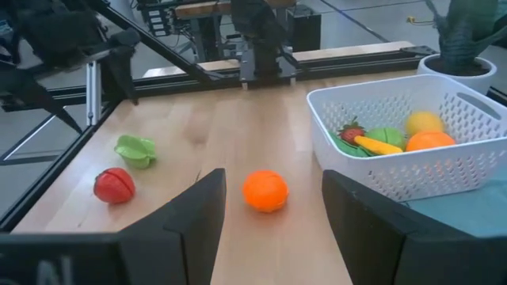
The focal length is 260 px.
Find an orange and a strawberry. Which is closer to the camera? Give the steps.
Orange: at (264, 186), depth ≈ 29.2 cm
Strawberry: at (352, 130), depth ≈ 35.9 cm
Compare the depths: 29.2 < 35.9
Answer: orange
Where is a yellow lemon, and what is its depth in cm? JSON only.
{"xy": [423, 121], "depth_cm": 34.5}
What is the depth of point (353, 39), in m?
3.19
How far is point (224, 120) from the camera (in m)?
0.48
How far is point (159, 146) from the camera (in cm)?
43.6
